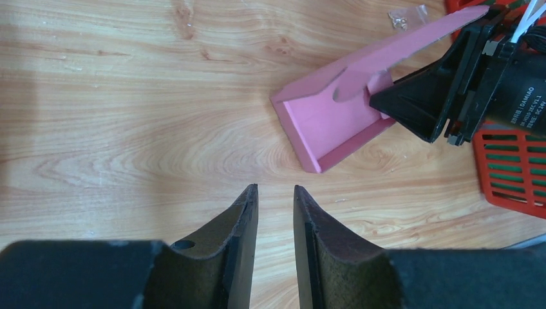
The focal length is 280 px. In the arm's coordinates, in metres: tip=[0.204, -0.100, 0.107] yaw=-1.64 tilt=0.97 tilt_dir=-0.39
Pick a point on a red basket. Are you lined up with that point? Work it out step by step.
Red basket: at (508, 151)
Spot straight below the gripper: (225, 177)
Error right in the image ≈ 0.364 m
Error up in the image ≈ 0.031 m
Image right, in the arm's axes = (cos(yaw), sin(yaw)) = (cos(-1.64), sin(-1.64)) = (-0.069, -0.998)
Image up, in the arm's axes = (-sin(yaw), cos(yaw)) = (0.998, -0.069)
Move = error right × image right + error up × image up = 0.364 × (-0.069, -0.998) + 0.031 × (0.998, -0.069) = (0.006, -0.365) m
New position = tip + move = (0.204, -0.100) + (0.006, -0.365) = (0.210, -0.465) m
Distance to move = √(0.006² + (-0.365)²) = 0.365 m
Lined up (within 0.02 m)? 0.365 ≥ 0.02, so no
